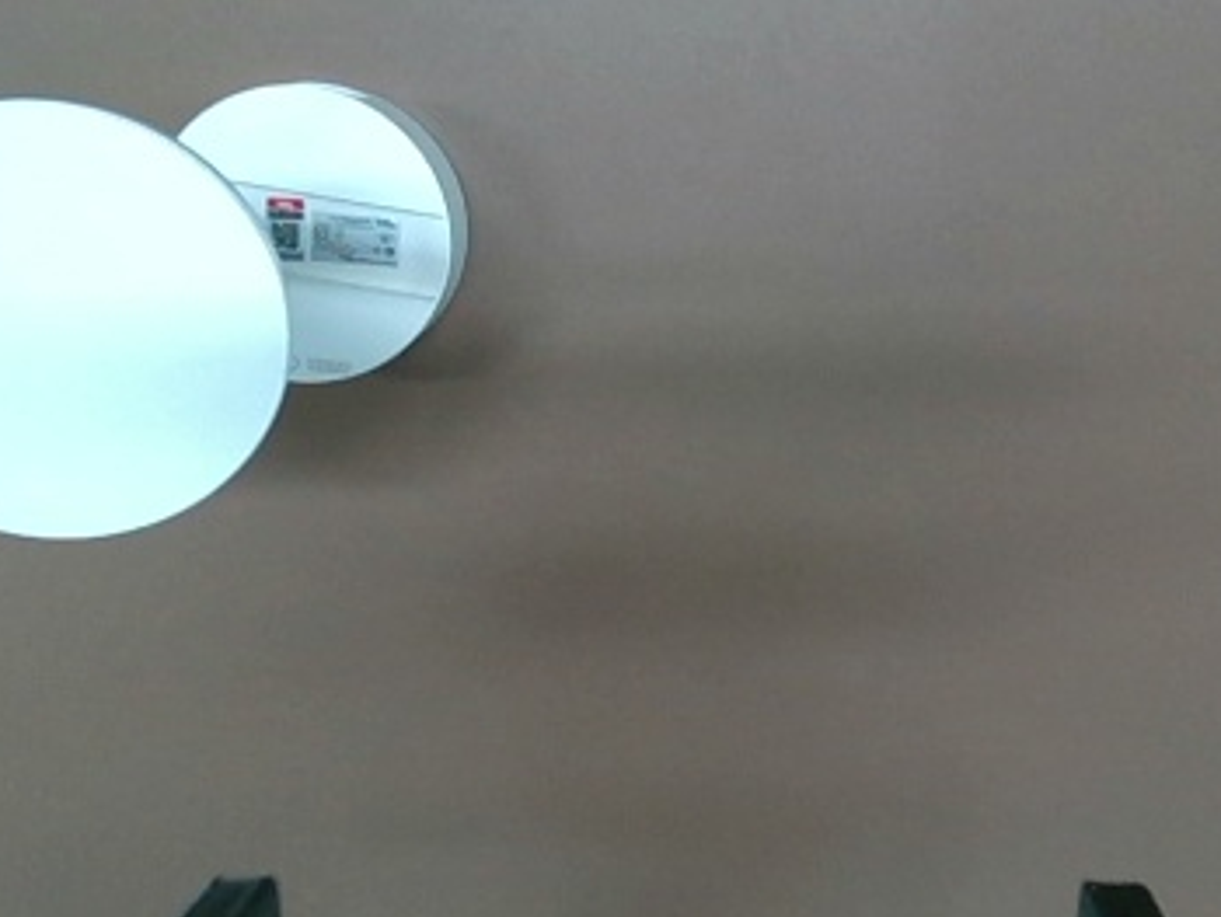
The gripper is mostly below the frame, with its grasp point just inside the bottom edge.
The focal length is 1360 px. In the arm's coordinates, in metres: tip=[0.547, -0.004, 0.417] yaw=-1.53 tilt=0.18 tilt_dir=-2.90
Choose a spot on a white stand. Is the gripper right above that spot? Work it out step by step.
White stand: pixel (47, 322)
Spot straight below the gripper: (707, 289)
Gap right in the picture ≈ -0.171 m
Gap up in the picture ≈ 0.035 m (measured in the arm's xy plane; from this camera angle, the point appears below the landing spot)
Picture right, in the arm's axes = (cos(yaw), sin(yaw)) = (cos(-1.53), sin(-1.53)) = (0.041, -0.999)
Picture up, in the arm's axes = (-sin(yaw), cos(yaw)) = (0.999, 0.041)
Move = gap right * picture right + gap up * picture up = -0.171 * (0.041, -0.999) + 0.035 * (0.999, 0.041) = (0.028, 0.172) m
Target = tip + move = (0.547, -0.004) + (0.028, 0.172) = (0.575, 0.168) m
Distance to move = sqrt(0.028^2 + 0.172^2) = 0.174 m
Lined up (within 0.02 m)? 0.174 >= 0.02, so no
